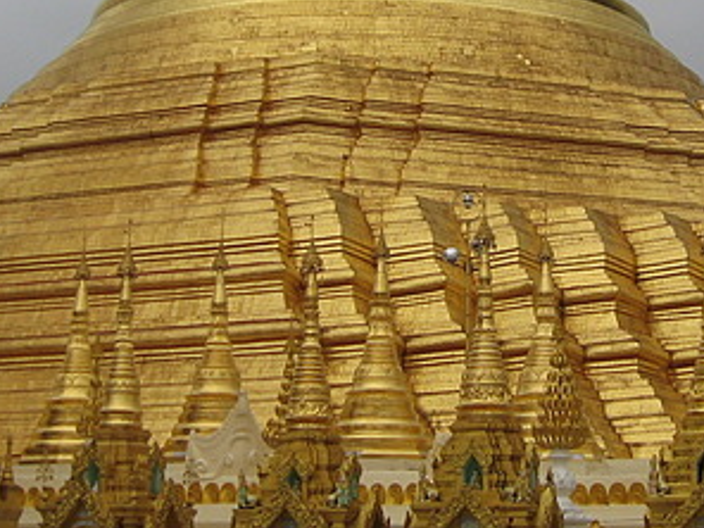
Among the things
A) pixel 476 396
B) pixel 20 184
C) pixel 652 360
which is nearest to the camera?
pixel 476 396

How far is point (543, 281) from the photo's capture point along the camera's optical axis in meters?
32.6

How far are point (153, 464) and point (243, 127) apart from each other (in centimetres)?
1042

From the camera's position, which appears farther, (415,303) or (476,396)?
(415,303)

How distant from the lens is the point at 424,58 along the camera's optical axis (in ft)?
129

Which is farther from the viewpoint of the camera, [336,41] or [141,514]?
[336,41]

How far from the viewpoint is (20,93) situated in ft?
142

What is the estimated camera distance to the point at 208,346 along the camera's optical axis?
1322 inches

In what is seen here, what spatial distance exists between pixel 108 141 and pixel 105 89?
1.68 meters

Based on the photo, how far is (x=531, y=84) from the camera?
39089 mm

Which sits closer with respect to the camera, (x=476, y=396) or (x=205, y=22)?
(x=476, y=396)

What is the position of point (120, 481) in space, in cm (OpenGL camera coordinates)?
(-309, -290, -2850)

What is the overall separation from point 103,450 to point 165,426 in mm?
4479

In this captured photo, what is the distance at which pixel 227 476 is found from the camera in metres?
30.8

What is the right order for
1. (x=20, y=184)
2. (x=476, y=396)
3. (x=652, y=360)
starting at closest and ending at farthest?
(x=476, y=396) → (x=652, y=360) → (x=20, y=184)

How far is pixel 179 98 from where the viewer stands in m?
39.0

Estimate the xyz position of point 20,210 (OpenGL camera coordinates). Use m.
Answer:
(-6.01, 0.98, -38.57)

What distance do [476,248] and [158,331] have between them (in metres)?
6.11

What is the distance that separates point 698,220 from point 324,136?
6.87 m

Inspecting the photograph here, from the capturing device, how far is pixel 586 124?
3863 centimetres

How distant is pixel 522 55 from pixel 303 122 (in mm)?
4910

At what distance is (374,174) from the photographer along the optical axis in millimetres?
37265

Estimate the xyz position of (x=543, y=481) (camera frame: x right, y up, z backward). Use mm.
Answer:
(2573, -2920, -28272)
